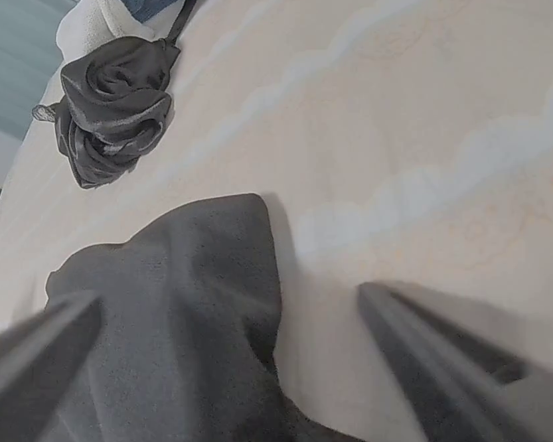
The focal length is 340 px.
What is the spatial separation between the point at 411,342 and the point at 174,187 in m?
0.156

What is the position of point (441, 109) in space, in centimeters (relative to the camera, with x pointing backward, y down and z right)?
(-9.9, -3.2, 5.2)

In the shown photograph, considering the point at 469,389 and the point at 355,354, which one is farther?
the point at 355,354

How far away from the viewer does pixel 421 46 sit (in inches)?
4.24

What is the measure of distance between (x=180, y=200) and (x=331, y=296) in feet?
0.365

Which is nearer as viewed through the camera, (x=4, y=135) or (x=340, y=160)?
(x=340, y=160)

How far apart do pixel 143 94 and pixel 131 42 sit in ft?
0.197

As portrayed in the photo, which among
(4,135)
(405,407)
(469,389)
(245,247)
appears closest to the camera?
(469,389)

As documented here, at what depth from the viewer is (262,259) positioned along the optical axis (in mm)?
137

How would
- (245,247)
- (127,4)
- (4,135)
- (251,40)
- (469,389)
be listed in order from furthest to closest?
(4,135) > (127,4) > (251,40) > (245,247) > (469,389)

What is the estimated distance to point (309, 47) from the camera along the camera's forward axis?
0.149 meters

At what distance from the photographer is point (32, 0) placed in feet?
4.022

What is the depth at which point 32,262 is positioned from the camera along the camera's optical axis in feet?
1.324

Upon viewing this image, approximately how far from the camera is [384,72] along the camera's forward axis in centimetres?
11.7

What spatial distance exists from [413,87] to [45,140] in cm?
84.9

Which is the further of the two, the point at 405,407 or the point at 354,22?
the point at 354,22

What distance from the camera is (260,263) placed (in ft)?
0.445

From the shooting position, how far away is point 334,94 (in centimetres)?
13.2

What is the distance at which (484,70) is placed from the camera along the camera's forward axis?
91 mm

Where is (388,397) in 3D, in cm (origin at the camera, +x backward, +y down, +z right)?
(-9.2, 4.8, 3.0)

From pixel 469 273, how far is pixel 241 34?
0.186 meters

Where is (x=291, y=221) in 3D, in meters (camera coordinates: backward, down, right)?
(-0.133, 0.000, 0.006)
